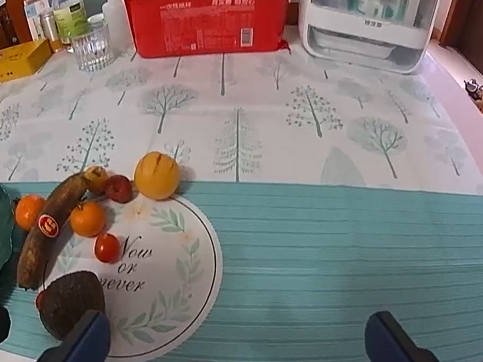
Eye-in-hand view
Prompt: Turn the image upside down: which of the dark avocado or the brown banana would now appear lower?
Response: The brown banana

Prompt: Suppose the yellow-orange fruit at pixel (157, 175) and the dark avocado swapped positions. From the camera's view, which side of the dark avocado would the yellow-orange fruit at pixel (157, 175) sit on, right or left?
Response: Left

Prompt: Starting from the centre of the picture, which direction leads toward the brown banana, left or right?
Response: Left

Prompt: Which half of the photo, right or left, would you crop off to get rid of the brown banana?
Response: Left

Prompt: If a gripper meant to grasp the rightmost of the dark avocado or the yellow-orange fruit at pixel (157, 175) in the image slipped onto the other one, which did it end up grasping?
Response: The dark avocado

